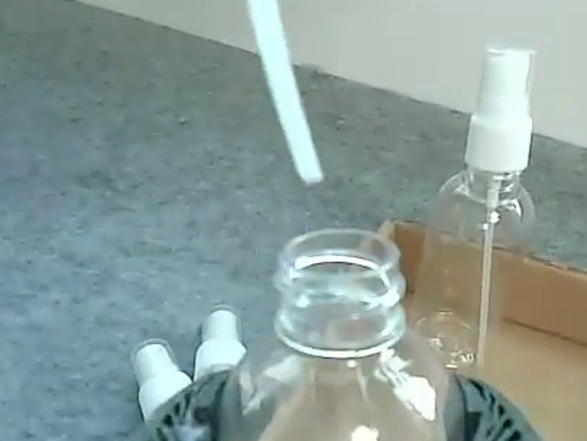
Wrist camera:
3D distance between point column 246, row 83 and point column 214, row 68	3.2 centimetres
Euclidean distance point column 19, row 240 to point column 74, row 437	13.2 centimetres
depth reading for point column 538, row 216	38.4 centimetres
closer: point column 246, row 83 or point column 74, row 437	Point column 74, row 437
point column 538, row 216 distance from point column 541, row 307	9.8 centimetres
